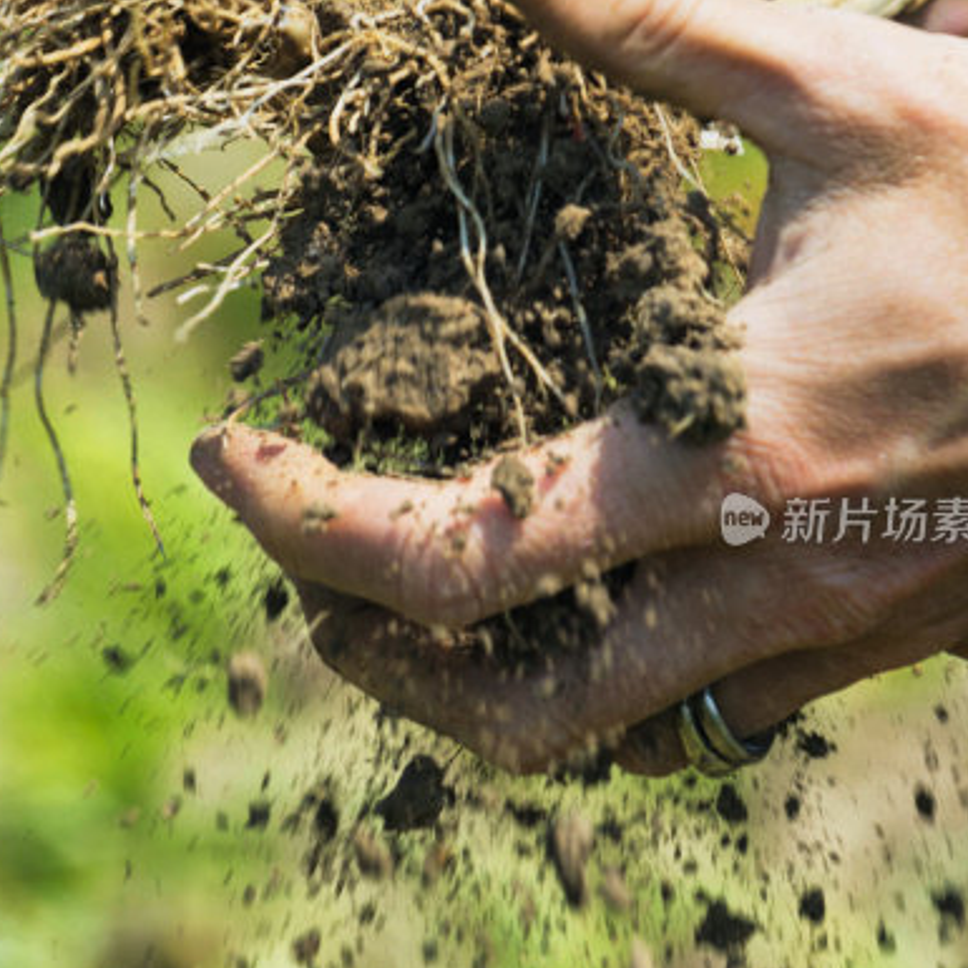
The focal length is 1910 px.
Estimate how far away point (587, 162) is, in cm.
29.2
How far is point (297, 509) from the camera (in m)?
0.284
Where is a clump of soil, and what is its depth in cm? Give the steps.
Location: (494, 247)
Edges: (323, 86), (690, 438)
Span in pixels = √((690 − 323)² + (438 − 86)²) = 509 px
True span ≈ 7.7 cm
Depth = focal length × true span / span in pixels = 1910 × 7.7 / 509 = 28.9 cm
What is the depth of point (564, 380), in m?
0.286
